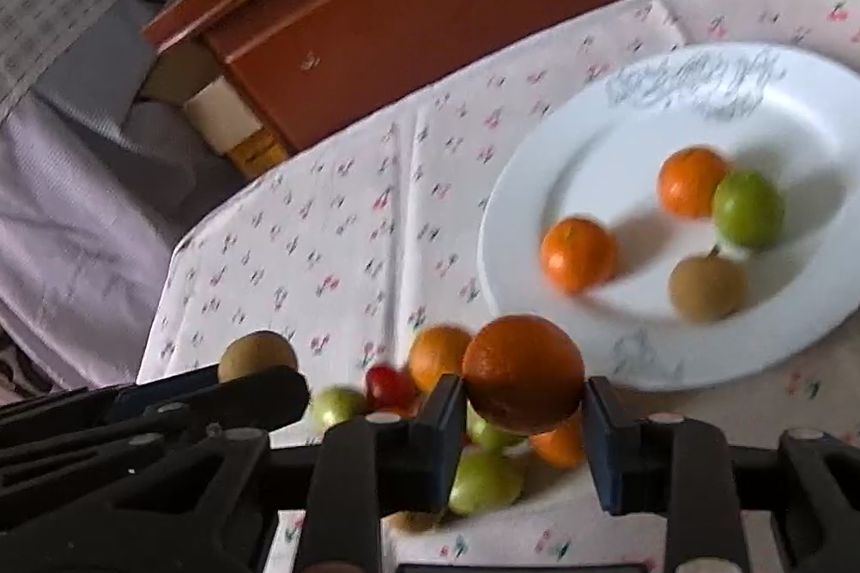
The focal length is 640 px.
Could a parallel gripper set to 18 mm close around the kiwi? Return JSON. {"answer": false}
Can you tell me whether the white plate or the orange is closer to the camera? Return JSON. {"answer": "orange"}
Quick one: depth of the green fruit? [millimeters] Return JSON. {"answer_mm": 236}
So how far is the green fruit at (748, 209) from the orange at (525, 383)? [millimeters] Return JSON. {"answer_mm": 137}
